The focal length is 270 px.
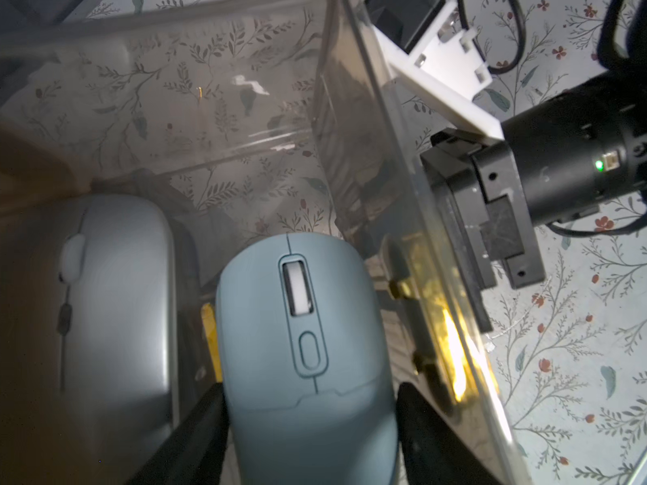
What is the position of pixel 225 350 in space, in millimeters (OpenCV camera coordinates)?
(-30, 31, 82)

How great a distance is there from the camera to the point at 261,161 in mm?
280

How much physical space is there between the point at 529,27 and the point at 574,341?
31.0 cm

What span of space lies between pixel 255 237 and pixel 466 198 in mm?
204

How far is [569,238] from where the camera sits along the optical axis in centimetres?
28.2

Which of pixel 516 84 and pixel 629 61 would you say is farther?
pixel 516 84

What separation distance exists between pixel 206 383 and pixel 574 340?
0.330 m

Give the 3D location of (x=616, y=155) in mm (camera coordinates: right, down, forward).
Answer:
(127, -35, 124)

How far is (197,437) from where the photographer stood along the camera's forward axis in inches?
2.77

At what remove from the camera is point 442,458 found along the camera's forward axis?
0.218 feet

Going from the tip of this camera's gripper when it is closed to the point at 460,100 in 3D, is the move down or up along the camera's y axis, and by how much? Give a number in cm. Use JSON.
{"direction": "up", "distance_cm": 11.0}

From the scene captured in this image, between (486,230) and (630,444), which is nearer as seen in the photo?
(486,230)

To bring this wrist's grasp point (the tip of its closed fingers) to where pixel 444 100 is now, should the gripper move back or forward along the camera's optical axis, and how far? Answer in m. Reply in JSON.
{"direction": "forward", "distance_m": 0.030}

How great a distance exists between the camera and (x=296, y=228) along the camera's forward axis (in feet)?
0.897

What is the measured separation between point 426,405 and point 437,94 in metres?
0.118

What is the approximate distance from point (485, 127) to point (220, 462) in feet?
0.526

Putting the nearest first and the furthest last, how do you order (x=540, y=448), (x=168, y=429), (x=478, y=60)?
(x=168, y=429), (x=478, y=60), (x=540, y=448)

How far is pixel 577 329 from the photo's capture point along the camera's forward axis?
27.2 centimetres

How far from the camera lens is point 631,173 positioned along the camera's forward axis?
126 millimetres

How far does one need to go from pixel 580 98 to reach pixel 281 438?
0.600 ft

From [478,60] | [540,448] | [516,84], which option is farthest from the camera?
[516,84]

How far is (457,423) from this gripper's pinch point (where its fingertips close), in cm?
5.5

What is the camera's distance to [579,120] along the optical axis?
12.8 centimetres

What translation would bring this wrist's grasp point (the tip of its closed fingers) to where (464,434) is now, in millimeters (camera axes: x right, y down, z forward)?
(54, 13, 3)

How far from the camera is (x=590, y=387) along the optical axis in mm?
267

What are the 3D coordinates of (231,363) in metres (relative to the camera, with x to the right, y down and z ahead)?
(-0.028, 0.034, 0.080)

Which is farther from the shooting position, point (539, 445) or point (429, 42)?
point (539, 445)
